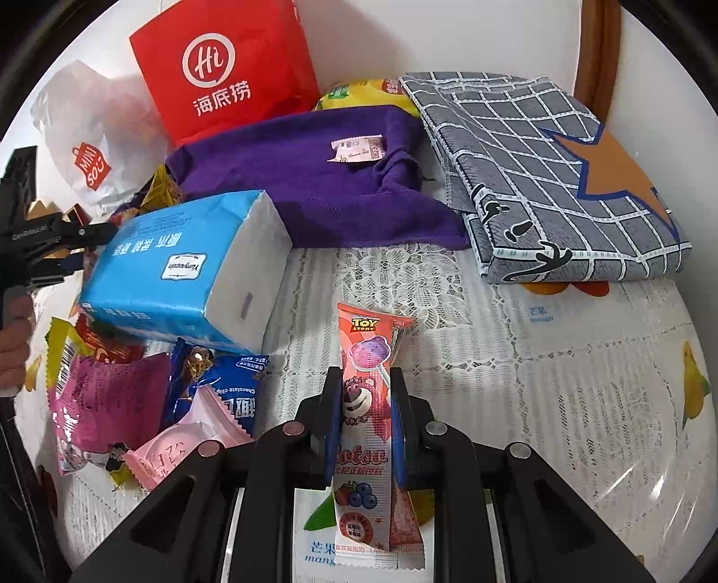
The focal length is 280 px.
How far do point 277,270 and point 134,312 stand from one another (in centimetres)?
9.3

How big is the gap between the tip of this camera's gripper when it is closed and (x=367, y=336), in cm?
2.5

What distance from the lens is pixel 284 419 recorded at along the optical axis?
12.7cm

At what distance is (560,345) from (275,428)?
0.489 ft

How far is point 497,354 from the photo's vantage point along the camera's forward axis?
132mm

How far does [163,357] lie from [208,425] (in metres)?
0.058

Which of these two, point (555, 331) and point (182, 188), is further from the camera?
point (182, 188)

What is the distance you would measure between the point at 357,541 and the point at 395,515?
0.060 feet

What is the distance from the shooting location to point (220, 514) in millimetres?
46

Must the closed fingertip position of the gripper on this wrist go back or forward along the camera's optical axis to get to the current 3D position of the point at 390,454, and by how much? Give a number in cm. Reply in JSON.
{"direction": "back", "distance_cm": 4.0}

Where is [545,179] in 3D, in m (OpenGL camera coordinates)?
(0.147, 0.102, -0.173)

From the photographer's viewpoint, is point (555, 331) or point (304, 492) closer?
point (304, 492)

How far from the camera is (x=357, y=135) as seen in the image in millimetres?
267

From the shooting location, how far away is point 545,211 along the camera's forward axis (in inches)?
5.59

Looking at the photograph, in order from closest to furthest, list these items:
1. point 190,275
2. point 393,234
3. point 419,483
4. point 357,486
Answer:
point 419,483 → point 357,486 → point 190,275 → point 393,234

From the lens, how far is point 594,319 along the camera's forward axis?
0.132 meters

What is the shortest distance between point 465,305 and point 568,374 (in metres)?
0.074

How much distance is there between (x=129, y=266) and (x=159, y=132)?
0.364 metres

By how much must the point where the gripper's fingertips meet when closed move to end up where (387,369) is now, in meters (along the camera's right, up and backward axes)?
(0.008, 0.012, 0.024)

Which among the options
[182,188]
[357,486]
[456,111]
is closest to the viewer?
[357,486]

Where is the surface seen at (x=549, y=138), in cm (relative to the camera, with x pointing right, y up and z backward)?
(20.7, 18.6, -21.6)

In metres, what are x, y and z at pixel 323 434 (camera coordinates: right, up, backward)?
(-0.012, -0.039, -0.075)

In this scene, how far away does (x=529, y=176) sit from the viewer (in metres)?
0.171

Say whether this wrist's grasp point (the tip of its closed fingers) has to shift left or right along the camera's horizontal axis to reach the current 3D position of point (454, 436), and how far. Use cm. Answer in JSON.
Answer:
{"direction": "right", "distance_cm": 2.6}

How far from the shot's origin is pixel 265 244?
0.487ft

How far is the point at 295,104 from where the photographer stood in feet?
0.902

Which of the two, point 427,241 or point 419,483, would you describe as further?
point 427,241
